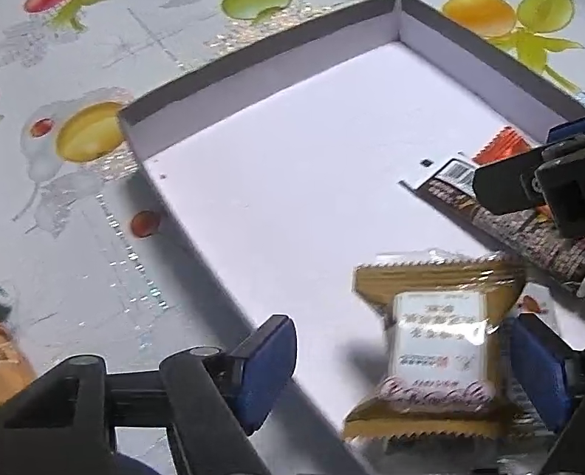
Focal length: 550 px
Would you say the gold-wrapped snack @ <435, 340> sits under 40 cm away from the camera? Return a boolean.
True
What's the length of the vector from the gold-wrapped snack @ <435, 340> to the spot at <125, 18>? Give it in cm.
37.0
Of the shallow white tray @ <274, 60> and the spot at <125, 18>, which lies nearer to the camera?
shallow white tray @ <274, 60>
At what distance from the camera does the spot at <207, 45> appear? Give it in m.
0.374
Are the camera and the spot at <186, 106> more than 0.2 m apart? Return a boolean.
True
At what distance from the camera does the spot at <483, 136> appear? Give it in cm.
29.0
